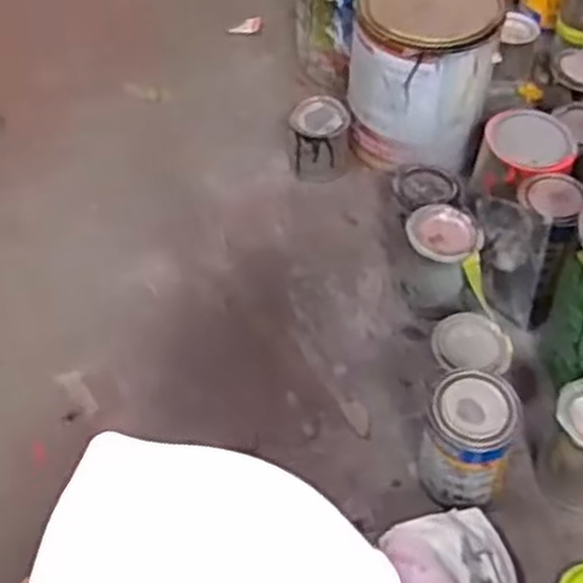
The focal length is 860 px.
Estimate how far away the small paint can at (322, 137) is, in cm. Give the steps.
Endpoints: (318, 94), (318, 180)
Real span ≈ 10.5 cm
Apparent span = 180 - 94 = 86 px
Depth = focal length · real span / apparent span = 860 · 10.5 / 86 = 105.0 cm
